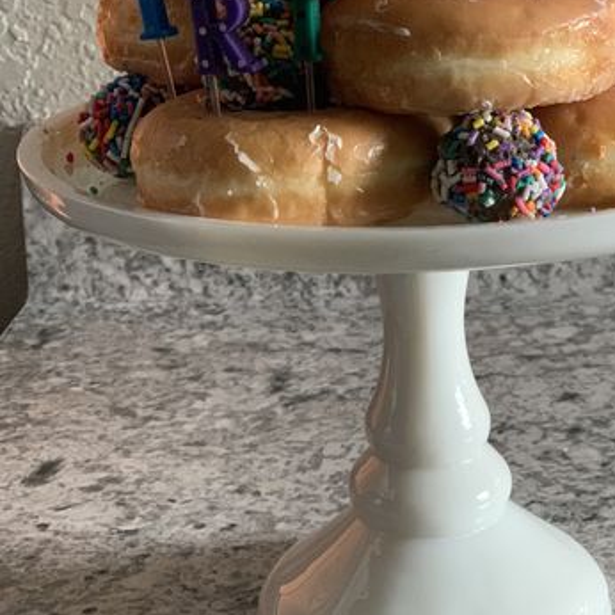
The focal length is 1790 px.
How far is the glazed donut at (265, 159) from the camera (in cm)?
77.7
